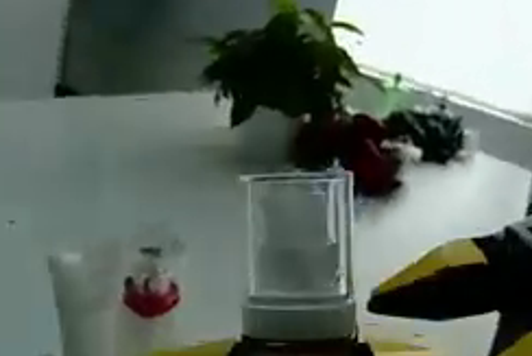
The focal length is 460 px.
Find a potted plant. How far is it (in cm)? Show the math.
Position in the image: (280, 73)
Edge pixels: (253, 29), (324, 117)
Apparent span = √((324 - 253)² + (117 - 29)²) = 113 px
True span ≈ 25.3 cm
Distance from the camera = focal length × true span / apparent span = 460 × 25.3 / 113 = 103.0 cm
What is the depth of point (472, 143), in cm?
164.5
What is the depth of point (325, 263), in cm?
10.8
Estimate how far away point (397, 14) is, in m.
2.300
